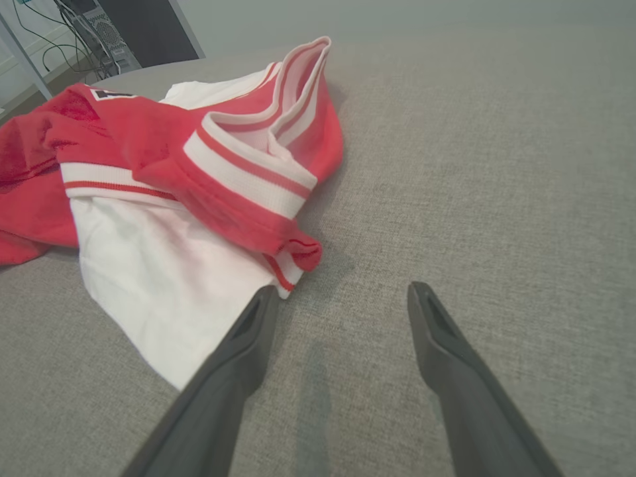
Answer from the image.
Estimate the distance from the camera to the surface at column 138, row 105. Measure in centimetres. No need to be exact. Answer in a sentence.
The surface at column 138, row 105 sits 16 centimetres from the camera.
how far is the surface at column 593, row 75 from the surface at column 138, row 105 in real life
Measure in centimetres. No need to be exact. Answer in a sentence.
The surface at column 593, row 75 lies at a distance from the surface at column 138, row 105 of about 26 centimetres.
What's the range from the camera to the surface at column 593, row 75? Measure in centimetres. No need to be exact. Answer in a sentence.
The scene depth at the surface at column 593, row 75 is 18 centimetres.
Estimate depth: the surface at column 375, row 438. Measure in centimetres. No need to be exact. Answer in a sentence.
The surface at column 375, row 438 sits 10 centimetres from the camera.
